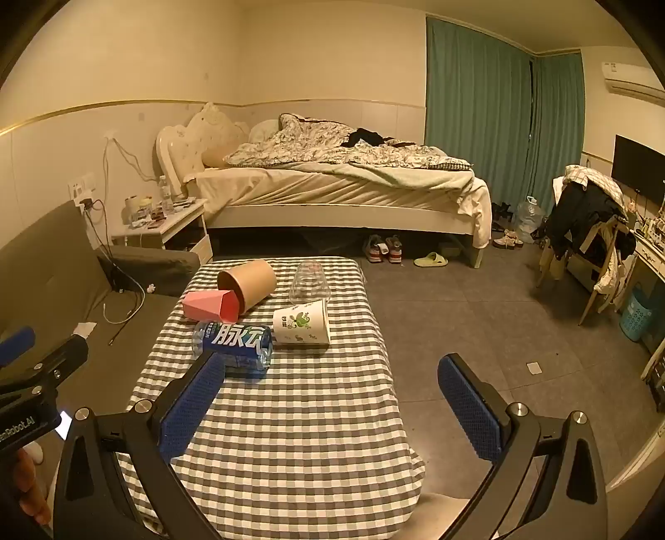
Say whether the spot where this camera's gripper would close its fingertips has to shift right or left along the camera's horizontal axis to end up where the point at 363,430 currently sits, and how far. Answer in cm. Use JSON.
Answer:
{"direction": "right", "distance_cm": 3.8}

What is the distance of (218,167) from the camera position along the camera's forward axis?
154.0 cm

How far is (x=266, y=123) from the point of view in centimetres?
179.4

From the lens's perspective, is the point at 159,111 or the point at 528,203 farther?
the point at 528,203

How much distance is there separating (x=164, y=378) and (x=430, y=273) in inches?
60.55

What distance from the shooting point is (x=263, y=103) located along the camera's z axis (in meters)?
2.351

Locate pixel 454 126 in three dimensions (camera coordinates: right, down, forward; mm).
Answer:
(1481, -1851, 2439)

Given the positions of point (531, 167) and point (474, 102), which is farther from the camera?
point (531, 167)

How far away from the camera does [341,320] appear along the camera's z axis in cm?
45.4

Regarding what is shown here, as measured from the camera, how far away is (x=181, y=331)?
0.411 m

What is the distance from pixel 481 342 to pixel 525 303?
0.587 m

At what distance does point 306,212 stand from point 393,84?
210.7 cm

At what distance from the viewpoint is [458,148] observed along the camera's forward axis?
258.8cm

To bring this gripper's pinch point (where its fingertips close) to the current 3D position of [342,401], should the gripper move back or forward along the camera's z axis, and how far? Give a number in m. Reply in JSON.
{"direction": "forward", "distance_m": 0.189}

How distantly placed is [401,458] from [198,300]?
0.400 m

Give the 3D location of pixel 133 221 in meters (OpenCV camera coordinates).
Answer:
(-1.002, -0.289, 0.981)

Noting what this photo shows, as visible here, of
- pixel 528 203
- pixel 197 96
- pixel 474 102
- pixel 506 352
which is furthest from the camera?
pixel 474 102

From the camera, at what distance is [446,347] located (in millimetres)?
1048

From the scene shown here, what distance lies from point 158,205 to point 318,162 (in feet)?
3.231

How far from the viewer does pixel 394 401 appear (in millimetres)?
315

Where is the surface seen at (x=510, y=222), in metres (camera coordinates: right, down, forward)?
(2.181, -0.695, 2.524)

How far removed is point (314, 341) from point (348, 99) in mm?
2861

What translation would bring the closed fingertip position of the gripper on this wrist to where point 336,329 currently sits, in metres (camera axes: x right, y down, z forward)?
(0.005, 0.050, 0.307)

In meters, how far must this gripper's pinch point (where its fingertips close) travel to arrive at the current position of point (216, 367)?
0.060

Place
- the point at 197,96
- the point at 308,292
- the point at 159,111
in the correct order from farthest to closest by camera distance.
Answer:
the point at 197,96 > the point at 159,111 > the point at 308,292

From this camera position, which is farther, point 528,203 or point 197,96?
point 528,203

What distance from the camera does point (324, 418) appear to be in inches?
11.60
